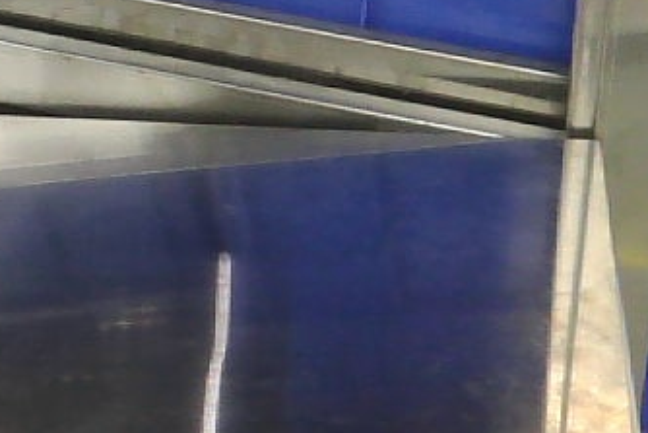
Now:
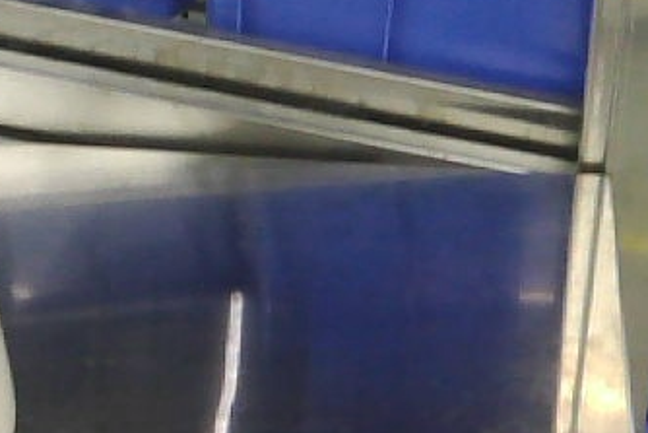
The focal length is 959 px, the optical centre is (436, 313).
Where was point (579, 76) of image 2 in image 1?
[565, 44]
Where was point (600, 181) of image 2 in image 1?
[590, 145]
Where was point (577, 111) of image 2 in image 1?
[564, 78]
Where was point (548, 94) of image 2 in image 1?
[533, 61]
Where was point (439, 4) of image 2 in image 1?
out of view
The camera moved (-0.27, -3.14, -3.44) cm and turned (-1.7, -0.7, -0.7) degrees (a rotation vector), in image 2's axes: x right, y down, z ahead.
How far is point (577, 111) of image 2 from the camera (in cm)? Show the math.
Same point in image 1: (564, 78)
Lens distortion: small
Without the rotation = (564, 78) rotated by (1.7, 0.7, 0.7) degrees = (580, 49)
Disparity in y = 49 - 111 = -62 px
Pixels from centre = 49 - 313 = -264 px
Depth = (focal length × move down - pixels from centre × move ahead) / disparity = (959 × (-3.14) - (-264) × (-3.44)) / (-62) = (-3011.26 - 908.16) / (-62) = -3919.42 / (-62) = 63.2 cm
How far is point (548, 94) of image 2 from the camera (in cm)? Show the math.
Same point in image 1: (533, 61)
Lens distortion: small
Without the rotation = (533, 61) rotated by (1.7, 0.7, 0.7) degrees = (549, 31)
Disparity in y = 31 - 94 = -63 px
Pixels from centre = 31 - 313 = -282 px
Depth = (focal length × move down - pixels from centre × move ahead) / disparity = (959 × (-3.14) - (-282) × (-3.44)) / (-63) = (-3011.26 - 970.08) / (-63) = -3981.34 / (-63) = 63.2 cm
